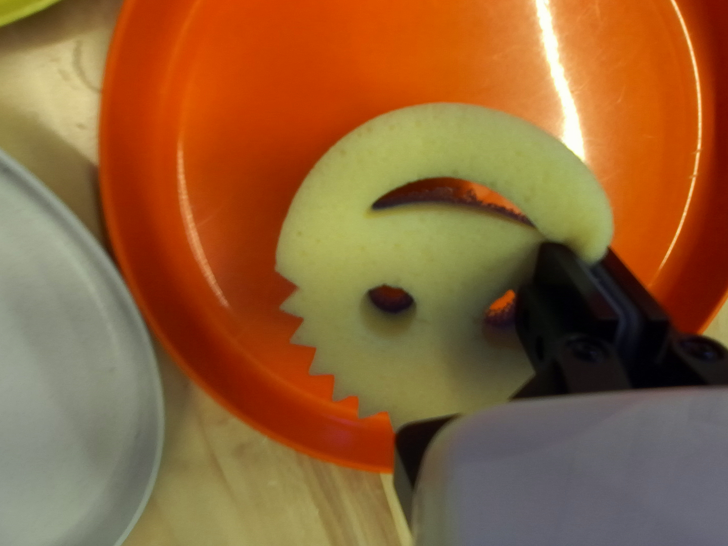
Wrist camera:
How far would I have to move to get from the pale yellow smiling-face sponge at (438, 242) to the orange-red plate at (277, 70) in a straight line?
1) 0.094m
2) 0.009m
3) 0.044m
4) 0.020m
1) 0.094m
In this image, which is closer: the pale yellow smiling-face sponge at (438, 242) or the spot at pixel (698, 115)?
1) the spot at pixel (698, 115)
2) the pale yellow smiling-face sponge at (438, 242)
2) the pale yellow smiling-face sponge at (438, 242)
Depth-wise, which is further back, the spot at pixel (437, 152) or the spot at pixel (719, 193)?
1) the spot at pixel (719, 193)
2) the spot at pixel (437, 152)
1) the spot at pixel (719, 193)
Estimate how far from the lens the spot at pixel (712, 479) is.
1) 0.037m
2) 0.065m
2) 0.065m
